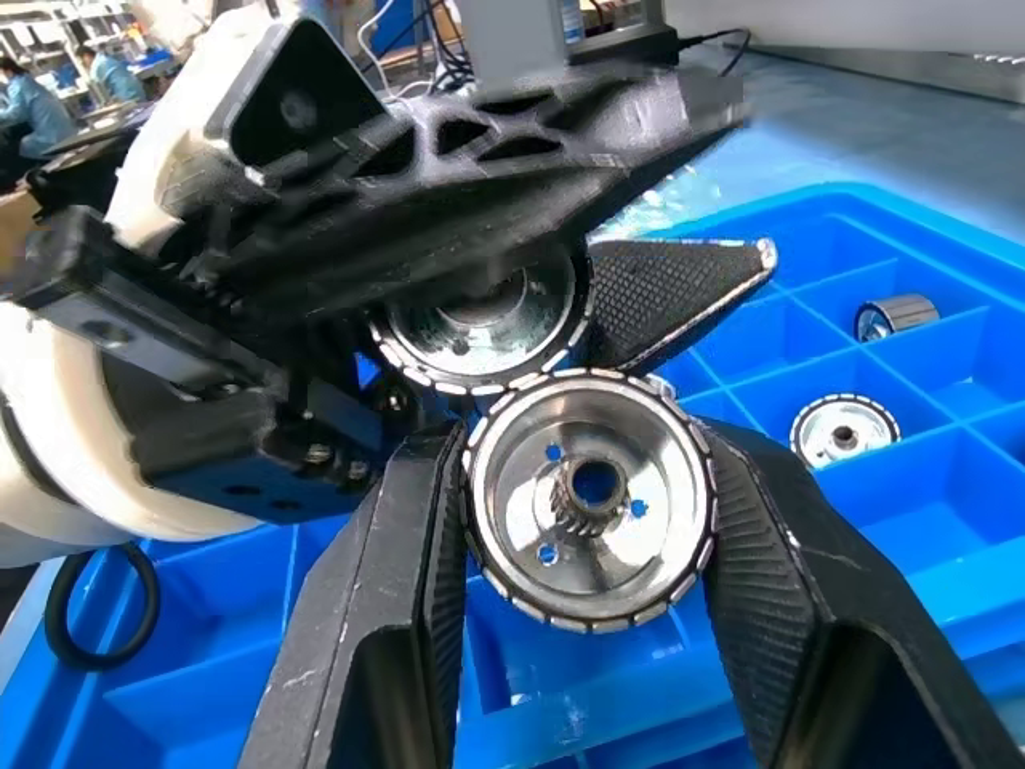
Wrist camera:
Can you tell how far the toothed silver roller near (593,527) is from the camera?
83 millimeters.
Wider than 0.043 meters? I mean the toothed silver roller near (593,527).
No.
